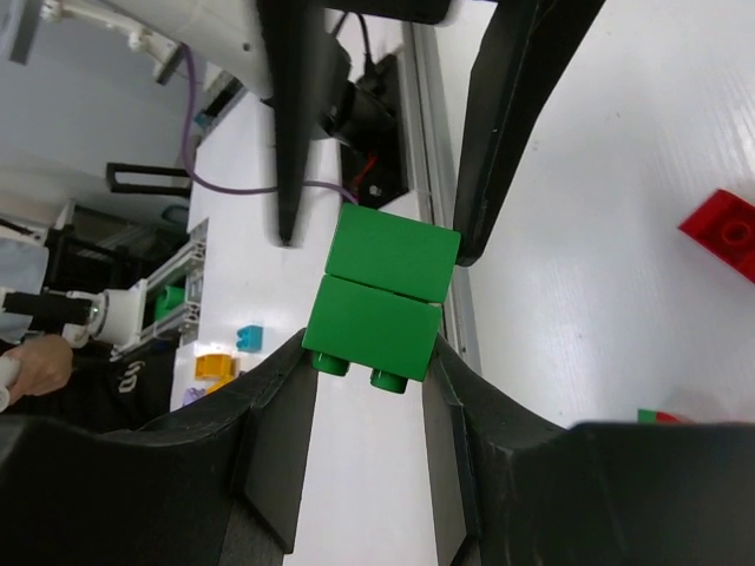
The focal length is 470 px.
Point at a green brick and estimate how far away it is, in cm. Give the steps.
Position in the image: (381, 250)
Opposite edges: (334, 238), (452, 269)
Apparent size = √((452 - 334)² + (269 - 238)²) = 122 px
Actual size ≈ 3.1 cm
Distance = focal length · actual size / apparent size = 470 · 3.1 / 122 = 11.9 cm
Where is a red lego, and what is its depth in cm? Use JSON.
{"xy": [722, 224], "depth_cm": 26.5}
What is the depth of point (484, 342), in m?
0.385
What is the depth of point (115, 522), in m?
0.044
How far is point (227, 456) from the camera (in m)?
0.066
